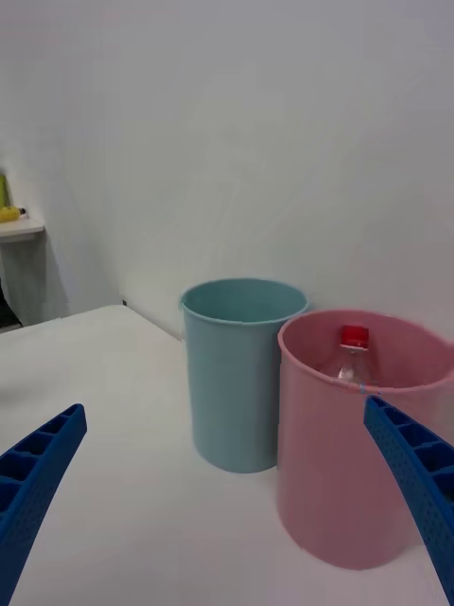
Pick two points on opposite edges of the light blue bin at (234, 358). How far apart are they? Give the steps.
Real size ≈ 26.1 cm
Edge pixels: (211, 462), (249, 278)
Size in pixels = √((249 - 211)² + (462 - 278)²) = 188 px
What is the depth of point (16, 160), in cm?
162.5
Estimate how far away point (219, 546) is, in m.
0.400
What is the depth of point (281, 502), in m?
0.428
